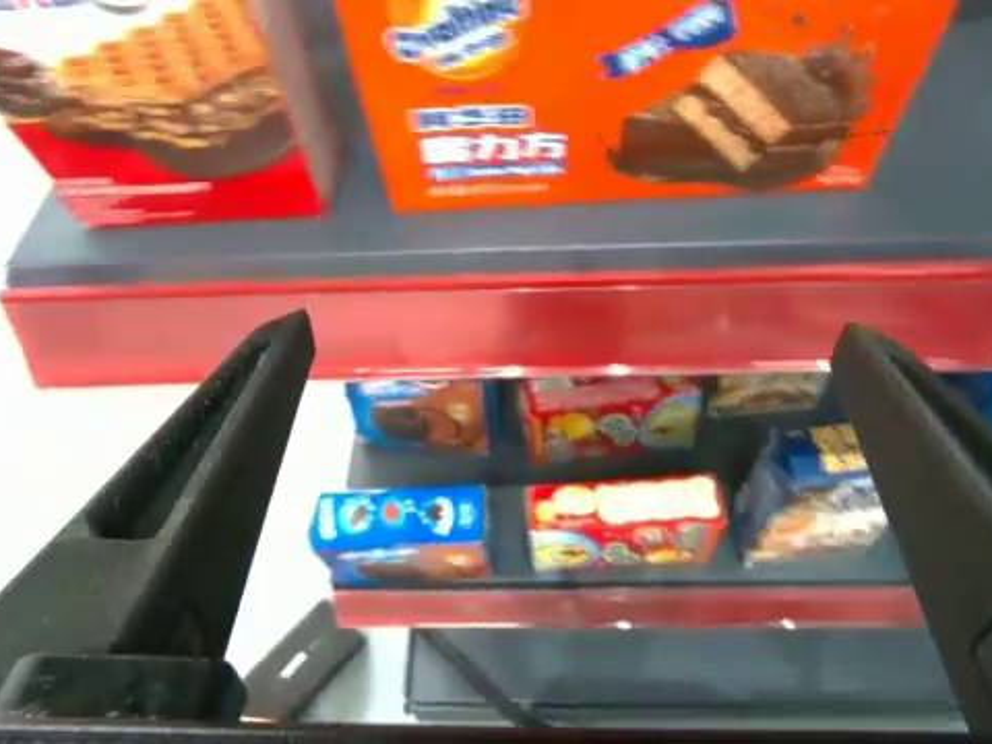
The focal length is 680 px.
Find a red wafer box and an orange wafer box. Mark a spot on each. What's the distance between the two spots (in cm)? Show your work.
Red wafer box: at (147, 104), depth ≈ 21.3 cm
Orange wafer box: at (633, 94), depth ≈ 21.2 cm
Gap in the image plane ≈ 15.3 cm
Depth gap = 21.3 - 21.2 = 0.1 cm
Total distance = sqrt(gap in the image plane^2 + depth gap^2) = sqrt(15.3^2 + 0.1^2) = 15.3 cm
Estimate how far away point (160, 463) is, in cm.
8.8
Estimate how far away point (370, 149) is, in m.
0.27
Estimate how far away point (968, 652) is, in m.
0.09
